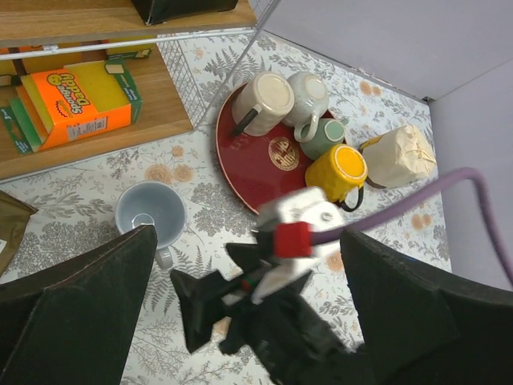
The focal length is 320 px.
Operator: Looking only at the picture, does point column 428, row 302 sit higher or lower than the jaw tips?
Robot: In the picture, point column 428, row 302 appears lower than the jaw tips.
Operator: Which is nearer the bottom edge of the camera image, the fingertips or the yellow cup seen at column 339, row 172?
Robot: The fingertips are closer to the bottom edge than the yellow cup seen at column 339, row 172.
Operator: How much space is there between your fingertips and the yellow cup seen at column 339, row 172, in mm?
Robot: approx 428mm
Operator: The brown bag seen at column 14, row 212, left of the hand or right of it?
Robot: I'd say left.
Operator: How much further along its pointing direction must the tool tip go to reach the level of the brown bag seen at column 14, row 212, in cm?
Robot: 13.6cm forward.
